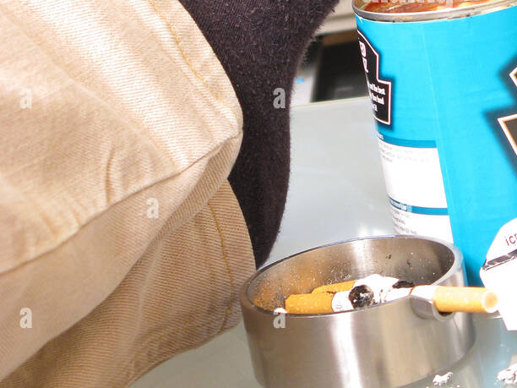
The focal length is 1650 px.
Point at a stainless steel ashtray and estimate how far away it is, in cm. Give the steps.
Position in the image: (356, 332)
Endpoints: (250, 339), (468, 315)
Span in pixels = √((468 − 250)² + (339 − 315)²) = 219 px
Real span ≈ 7.3 cm
Distance from the camera = focal length × real span ÷ span in pixels = 1650 × 7.3 ÷ 219 = 55.0 cm
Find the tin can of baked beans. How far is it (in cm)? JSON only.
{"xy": [473, 98], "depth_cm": 57.8}
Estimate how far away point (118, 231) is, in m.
0.56
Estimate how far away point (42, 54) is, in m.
0.56
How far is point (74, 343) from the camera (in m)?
0.58
